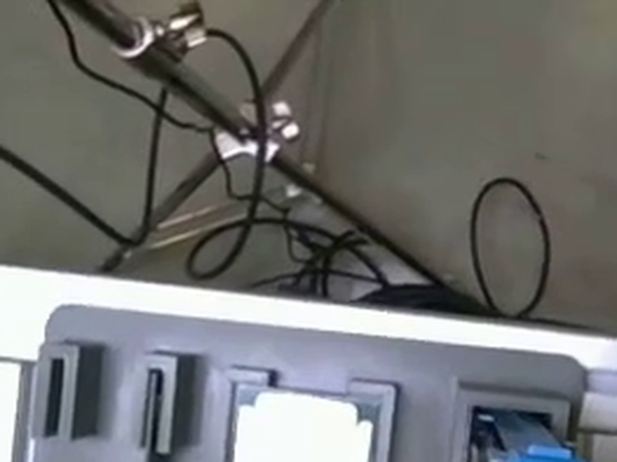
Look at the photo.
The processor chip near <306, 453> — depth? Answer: Approximately 0.338m.
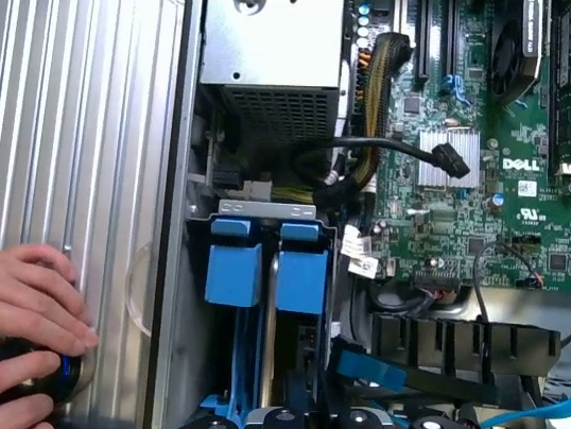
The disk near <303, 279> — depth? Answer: Approximately 0.187m.
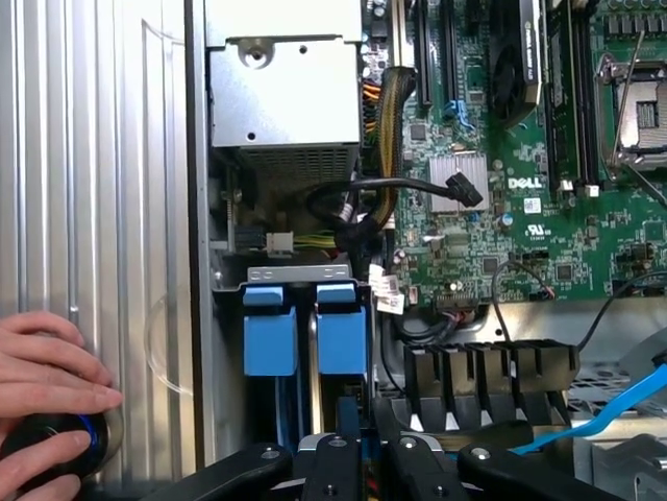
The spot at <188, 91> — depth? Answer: Approximately 0.171m.
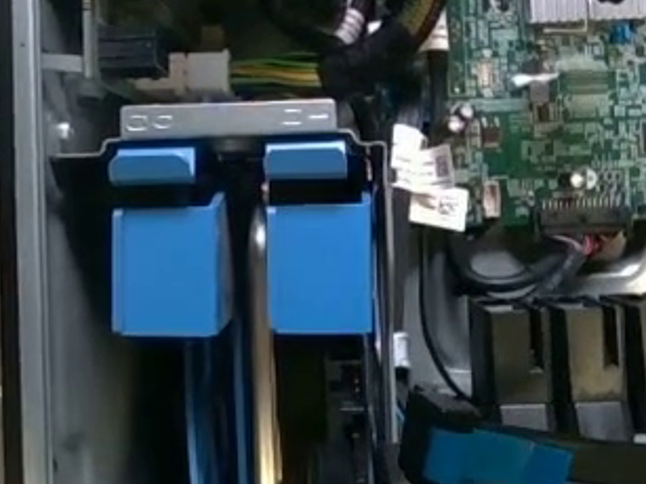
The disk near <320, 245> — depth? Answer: Approximately 0.171m.
